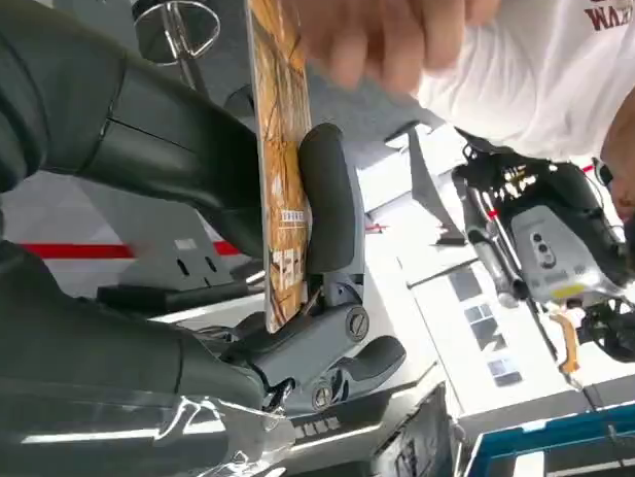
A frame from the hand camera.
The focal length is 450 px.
The spot at (625, 300) farther than the spot at (129, 280) by (m)? Number only.

0.62

The spot at (551, 213) farther than the spot at (129, 259) by (m)? Number only.

0.59

The spot at (522, 183) farther than the spot at (601, 241) by (m)? Number only.

0.25

Please report the distance between the lens and the spot at (506, 216). In m, please. Number only.

1.80

Checking: how far is the spot at (625, 300) from the spot at (129, 259) (m)? Number only.

1.71

